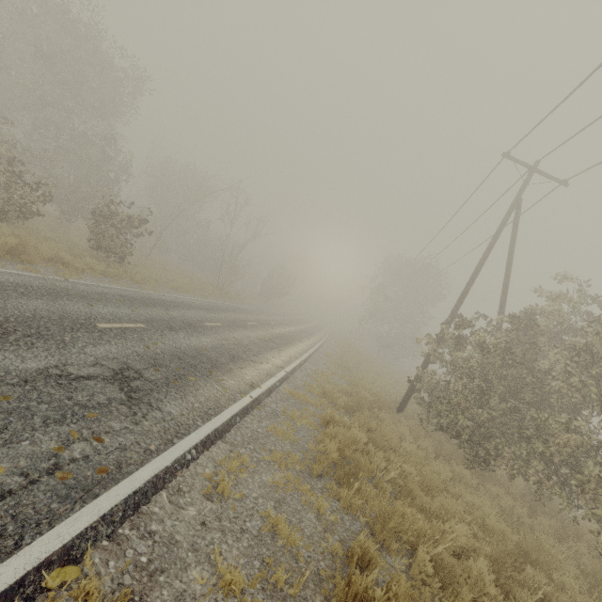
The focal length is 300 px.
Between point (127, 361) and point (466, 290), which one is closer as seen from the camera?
point (127, 361)

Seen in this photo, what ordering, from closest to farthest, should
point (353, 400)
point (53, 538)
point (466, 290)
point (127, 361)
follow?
point (53, 538)
point (127, 361)
point (353, 400)
point (466, 290)

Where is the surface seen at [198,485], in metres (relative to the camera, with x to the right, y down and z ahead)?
(-1.33, 2.38, 3.88)

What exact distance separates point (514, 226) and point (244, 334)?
40.9 feet

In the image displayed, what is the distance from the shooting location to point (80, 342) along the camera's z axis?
5602mm

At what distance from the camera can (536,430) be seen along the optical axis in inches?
332

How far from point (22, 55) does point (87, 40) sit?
12.8 ft

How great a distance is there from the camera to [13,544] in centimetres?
227

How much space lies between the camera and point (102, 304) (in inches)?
331

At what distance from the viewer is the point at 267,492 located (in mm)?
4398

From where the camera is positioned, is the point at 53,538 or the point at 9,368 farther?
the point at 9,368

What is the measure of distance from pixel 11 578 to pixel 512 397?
39.6ft

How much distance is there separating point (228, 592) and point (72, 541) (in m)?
1.45

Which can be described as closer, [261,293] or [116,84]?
[116,84]

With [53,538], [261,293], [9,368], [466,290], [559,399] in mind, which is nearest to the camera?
[53,538]

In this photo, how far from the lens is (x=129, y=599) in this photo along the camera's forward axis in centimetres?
240

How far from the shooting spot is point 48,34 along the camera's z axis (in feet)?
56.6

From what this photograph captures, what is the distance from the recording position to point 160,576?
268cm

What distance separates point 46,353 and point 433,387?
477 inches

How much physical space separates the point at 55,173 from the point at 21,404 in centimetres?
2291

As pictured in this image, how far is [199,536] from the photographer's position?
3.22 meters

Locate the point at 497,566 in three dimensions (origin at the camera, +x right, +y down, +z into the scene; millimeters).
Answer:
(3237, 4386, 4969)

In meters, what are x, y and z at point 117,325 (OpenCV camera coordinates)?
(-4.44, 0.60, 7.27)
